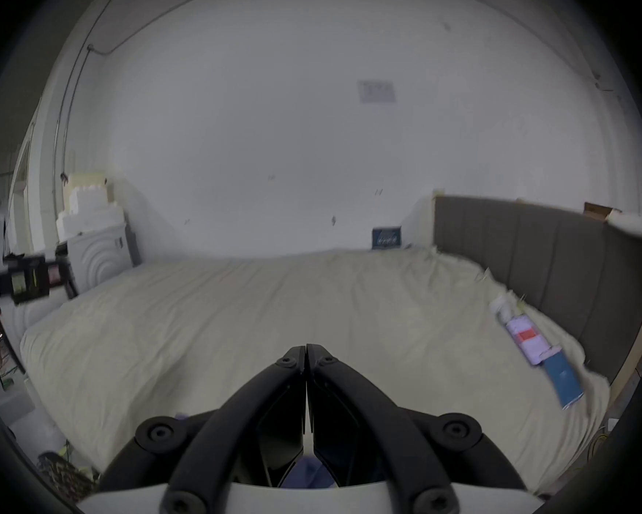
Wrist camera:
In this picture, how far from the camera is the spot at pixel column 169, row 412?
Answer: 0.229 metres
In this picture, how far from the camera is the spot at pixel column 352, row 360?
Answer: 0.374 metres
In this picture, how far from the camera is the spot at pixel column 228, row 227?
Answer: 1.204 metres
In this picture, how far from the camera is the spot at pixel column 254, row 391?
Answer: 0.062 metres
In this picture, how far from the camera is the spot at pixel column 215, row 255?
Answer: 1.258 metres
